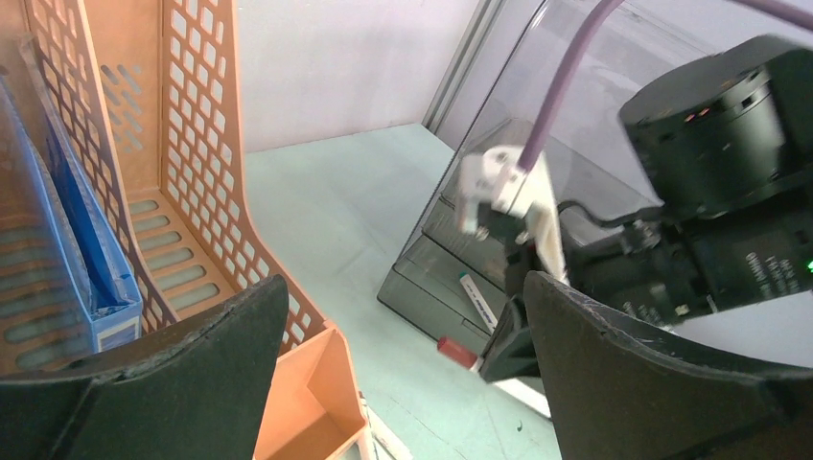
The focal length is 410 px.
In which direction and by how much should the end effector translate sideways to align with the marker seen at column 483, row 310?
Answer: 0.086 m to the right
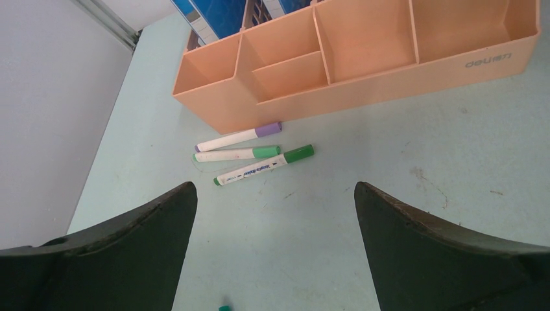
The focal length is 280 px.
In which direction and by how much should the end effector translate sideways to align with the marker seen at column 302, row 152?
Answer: 0.029 m to the right
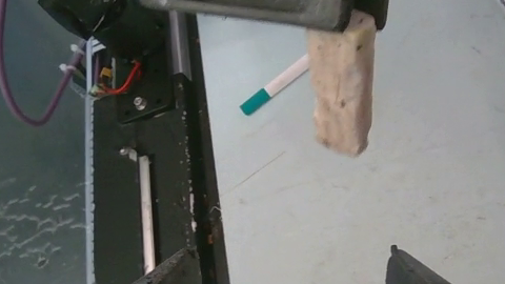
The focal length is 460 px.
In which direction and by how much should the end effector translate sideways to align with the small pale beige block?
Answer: 0.015 m to the right
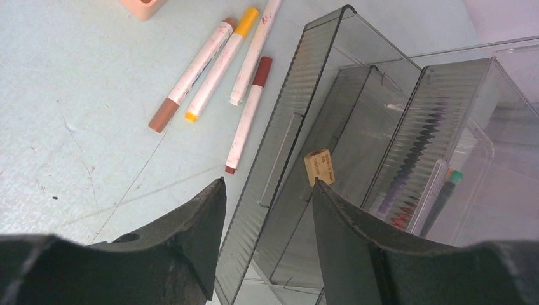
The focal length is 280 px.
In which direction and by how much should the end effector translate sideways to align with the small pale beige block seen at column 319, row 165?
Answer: 0.045 m to the right
